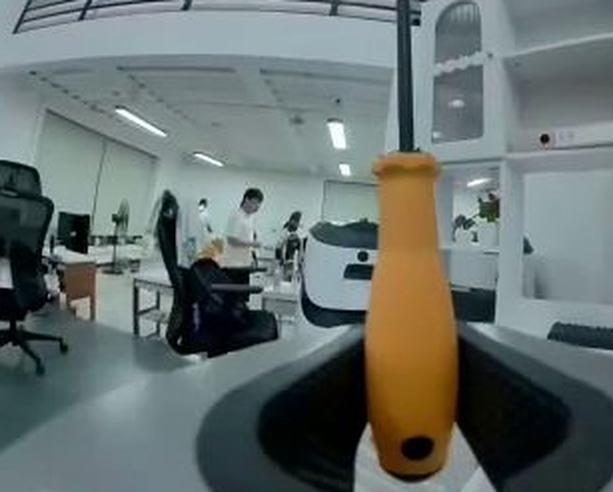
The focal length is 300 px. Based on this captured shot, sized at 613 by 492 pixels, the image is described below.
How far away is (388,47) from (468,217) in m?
2.049

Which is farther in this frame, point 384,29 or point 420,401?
point 384,29

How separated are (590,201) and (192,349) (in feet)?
7.016

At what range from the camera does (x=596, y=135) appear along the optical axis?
45.7 cm

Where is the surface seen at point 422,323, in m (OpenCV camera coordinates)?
(0.035, 0.025, 0.091)

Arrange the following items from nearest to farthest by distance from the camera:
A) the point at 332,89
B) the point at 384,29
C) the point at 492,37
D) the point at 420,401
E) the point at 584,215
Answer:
1. the point at 420,401
2. the point at 492,37
3. the point at 584,215
4. the point at 384,29
5. the point at 332,89

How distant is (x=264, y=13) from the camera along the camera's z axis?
232.4 cm

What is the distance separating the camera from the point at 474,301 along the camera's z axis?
0.789m

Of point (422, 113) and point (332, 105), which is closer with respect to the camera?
point (422, 113)

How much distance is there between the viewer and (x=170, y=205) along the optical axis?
5.423 feet

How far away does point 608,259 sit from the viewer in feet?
3.007

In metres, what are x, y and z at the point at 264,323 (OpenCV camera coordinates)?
(-0.246, 0.441, 1.821)

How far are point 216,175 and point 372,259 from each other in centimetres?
476.9

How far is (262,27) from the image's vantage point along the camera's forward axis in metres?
2.343

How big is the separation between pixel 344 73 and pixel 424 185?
2.822 metres

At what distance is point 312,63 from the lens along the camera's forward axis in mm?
2371

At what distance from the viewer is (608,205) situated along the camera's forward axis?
0.894m

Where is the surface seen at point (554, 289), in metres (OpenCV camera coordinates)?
(1.322, 0.305, 1.312)

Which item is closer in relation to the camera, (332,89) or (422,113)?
(422,113)

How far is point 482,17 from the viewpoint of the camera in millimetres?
666

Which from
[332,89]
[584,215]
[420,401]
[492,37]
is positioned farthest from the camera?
[332,89]

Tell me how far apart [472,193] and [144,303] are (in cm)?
285.2

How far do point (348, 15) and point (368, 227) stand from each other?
2.270 meters
